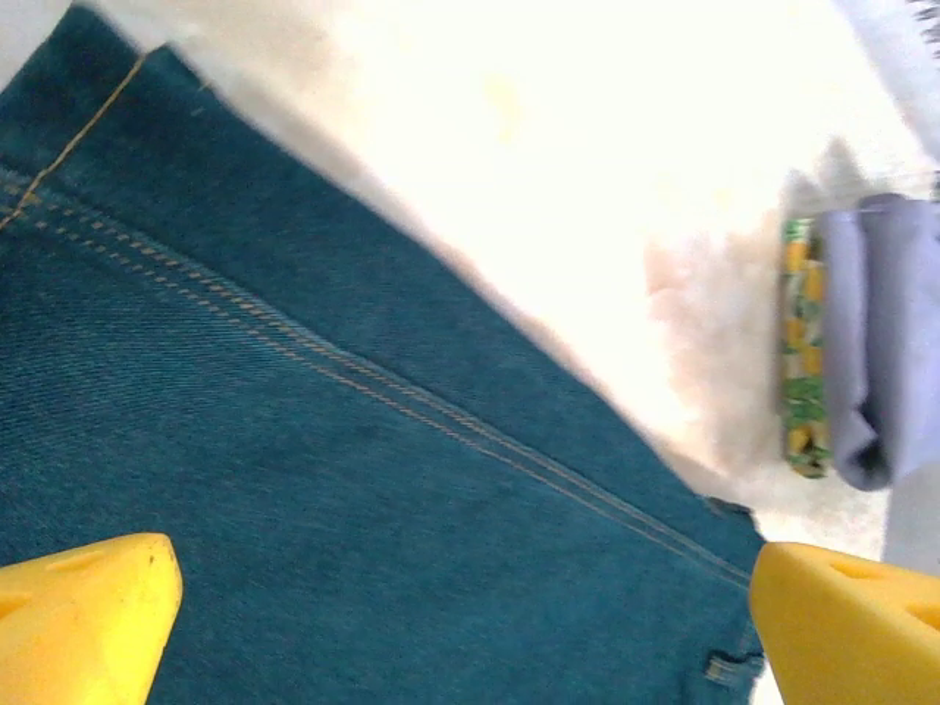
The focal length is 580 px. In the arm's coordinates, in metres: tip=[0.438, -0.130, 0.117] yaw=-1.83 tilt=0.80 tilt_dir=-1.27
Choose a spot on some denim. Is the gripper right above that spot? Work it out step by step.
Denim: pixel (294, 441)
Spot straight below the gripper: (242, 456)
Gap right in the image ≈ 0.016 m
Gap up in the image ≈ 0.003 m
Image right, in the arm's axes = (cos(yaw), sin(yaw)) = (cos(-1.83), sin(-1.83)) = (-0.256, -0.967)
Image up, in the arm's axes = (-sin(yaw), cos(yaw)) = (0.967, -0.256)
Move = gap right × image right + gap up × image up = 0.016 × (-0.256, -0.967) + 0.003 × (0.967, -0.256) = (-0.001, -0.016) m
Target = tip + move = (0.438, -0.130) + (-0.001, -0.016) = (0.437, -0.146) m
Distance to move = √((-0.001)² + (-0.016)²) = 0.016 m
Lined up (within 0.02 m)? 0.016 < 0.02, so yes
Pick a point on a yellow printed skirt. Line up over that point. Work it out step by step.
Yellow printed skirt: pixel (802, 353)
Spot straight below the gripper: (242, 456)
Gap right in the image ≈ 0.381 m
Gap up in the image ≈ 0.019 m
Image right, in the arm's axes = (cos(yaw), sin(yaw)) = (cos(-1.83), sin(-1.83)) = (-0.256, -0.967)
Image up, in the arm's axes = (-sin(yaw), cos(yaw)) = (0.967, -0.256)
Move = gap right × image right + gap up × image up = 0.381 × (-0.256, -0.967) + 0.019 × (0.967, -0.256) = (-0.079, -0.373) m
Target = tip + move = (0.438, -0.130) + (-0.079, -0.373) = (0.359, -0.503) m
Distance to move = √((-0.079)² + (-0.373)²) = 0.381 m
Lined up already (within 0.02 m)? 0.381 ≥ 0.02, so no
